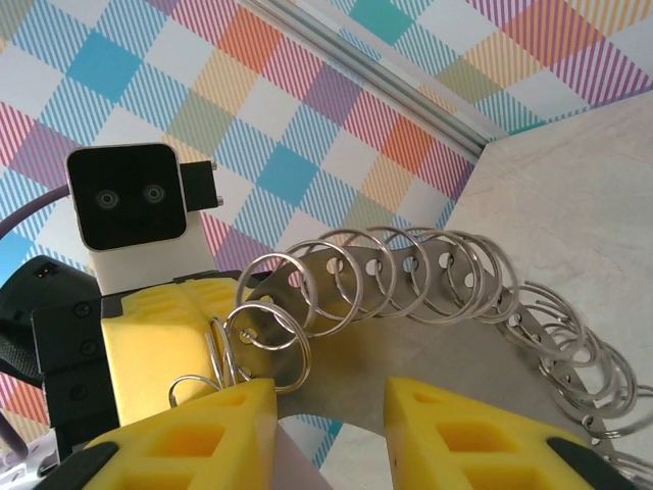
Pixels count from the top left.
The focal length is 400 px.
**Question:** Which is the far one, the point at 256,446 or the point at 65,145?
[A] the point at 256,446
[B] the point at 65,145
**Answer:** B

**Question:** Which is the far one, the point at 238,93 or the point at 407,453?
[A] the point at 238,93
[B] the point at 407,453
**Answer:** A

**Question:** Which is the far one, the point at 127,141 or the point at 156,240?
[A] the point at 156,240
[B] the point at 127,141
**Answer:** B

